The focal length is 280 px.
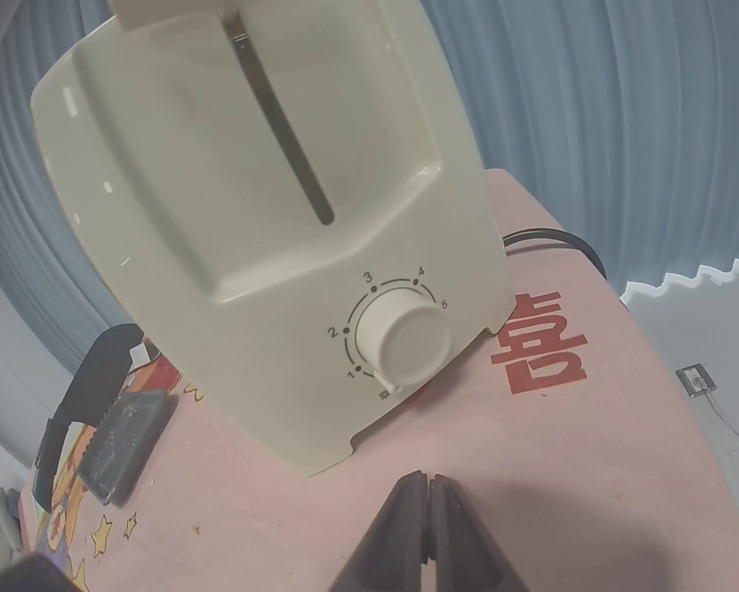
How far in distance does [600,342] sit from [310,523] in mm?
144

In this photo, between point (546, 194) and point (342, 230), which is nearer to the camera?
point (342, 230)

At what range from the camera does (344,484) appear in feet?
0.331

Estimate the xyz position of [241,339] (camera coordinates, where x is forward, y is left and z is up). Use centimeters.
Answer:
(7.8, 3.6, -1.1)

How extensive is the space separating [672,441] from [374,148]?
135 mm

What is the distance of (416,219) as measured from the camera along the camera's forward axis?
8.8 centimetres

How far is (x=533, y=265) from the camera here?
153 millimetres

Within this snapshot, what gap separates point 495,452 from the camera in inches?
3.29

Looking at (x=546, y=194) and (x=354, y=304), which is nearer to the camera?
(x=354, y=304)

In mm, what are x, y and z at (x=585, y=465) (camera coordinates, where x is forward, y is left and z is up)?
(64, -67, -54)

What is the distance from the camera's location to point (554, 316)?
11.8 centimetres

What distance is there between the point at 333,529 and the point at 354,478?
2.2 cm

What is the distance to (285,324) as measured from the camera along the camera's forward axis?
0.266 ft

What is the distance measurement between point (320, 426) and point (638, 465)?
11.1 cm

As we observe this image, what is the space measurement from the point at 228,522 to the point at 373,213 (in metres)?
0.150

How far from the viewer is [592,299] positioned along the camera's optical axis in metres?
0.114

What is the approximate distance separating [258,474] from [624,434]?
0.161 m

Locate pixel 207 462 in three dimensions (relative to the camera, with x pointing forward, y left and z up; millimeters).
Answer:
(148, 103, -95)

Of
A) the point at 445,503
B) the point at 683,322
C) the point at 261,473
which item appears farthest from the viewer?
the point at 683,322

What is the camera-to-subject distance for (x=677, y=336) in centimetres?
66.5

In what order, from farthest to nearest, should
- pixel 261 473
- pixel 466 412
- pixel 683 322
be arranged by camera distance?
pixel 683 322 > pixel 261 473 > pixel 466 412

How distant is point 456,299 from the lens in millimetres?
102

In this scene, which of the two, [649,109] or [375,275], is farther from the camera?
[649,109]
